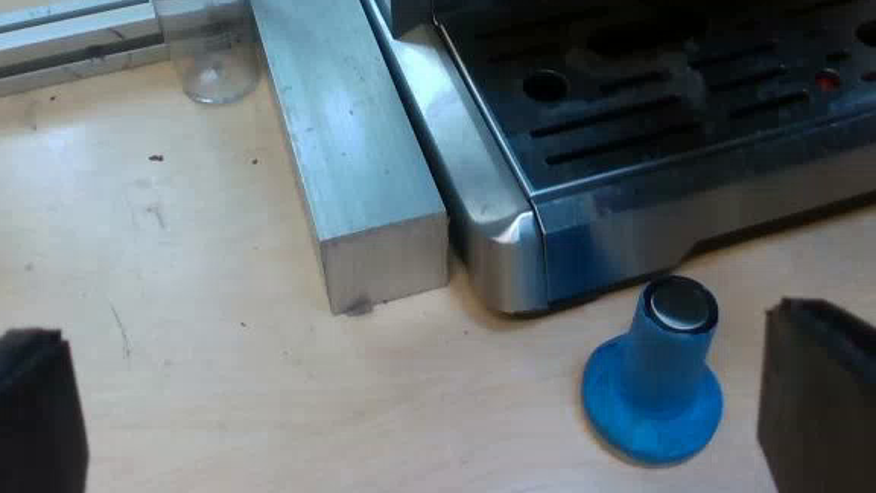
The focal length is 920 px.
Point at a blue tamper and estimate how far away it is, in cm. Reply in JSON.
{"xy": [651, 391], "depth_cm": 32.0}
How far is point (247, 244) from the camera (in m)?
0.411
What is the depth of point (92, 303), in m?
0.393
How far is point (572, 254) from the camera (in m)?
0.352
